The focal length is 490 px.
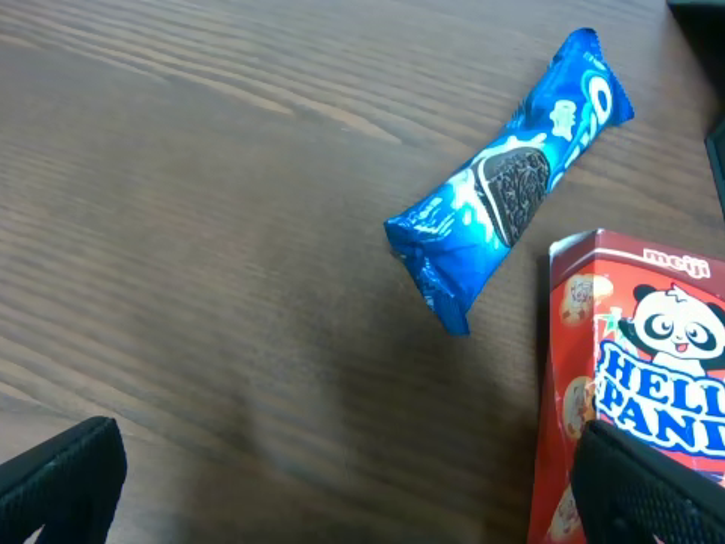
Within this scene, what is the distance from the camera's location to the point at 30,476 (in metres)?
0.07

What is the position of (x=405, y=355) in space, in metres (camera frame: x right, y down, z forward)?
(0.017, 0.034, 0.202)

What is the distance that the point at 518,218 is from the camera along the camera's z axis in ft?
0.66

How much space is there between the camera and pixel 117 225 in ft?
0.71

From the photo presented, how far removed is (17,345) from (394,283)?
15.4 cm

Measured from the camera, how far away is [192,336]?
19.4 centimetres

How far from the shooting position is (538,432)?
19.1 cm

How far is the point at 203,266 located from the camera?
0.21 m

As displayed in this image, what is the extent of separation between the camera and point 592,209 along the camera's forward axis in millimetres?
259

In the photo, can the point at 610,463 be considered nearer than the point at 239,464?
Yes

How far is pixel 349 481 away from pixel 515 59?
28.2 cm

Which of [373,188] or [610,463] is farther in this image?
[373,188]

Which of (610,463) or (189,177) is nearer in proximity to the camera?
(610,463)

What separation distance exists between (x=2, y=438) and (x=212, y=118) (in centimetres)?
17.7

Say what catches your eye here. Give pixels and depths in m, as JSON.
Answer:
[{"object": "red Hello Panda box", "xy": [657, 395], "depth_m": 0.155}, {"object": "blue Oreo packet", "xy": [508, 173], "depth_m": 0.202}]

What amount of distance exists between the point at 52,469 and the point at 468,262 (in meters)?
0.15

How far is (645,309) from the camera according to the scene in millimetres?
172

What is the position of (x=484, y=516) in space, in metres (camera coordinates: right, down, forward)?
(0.043, 0.086, 0.173)
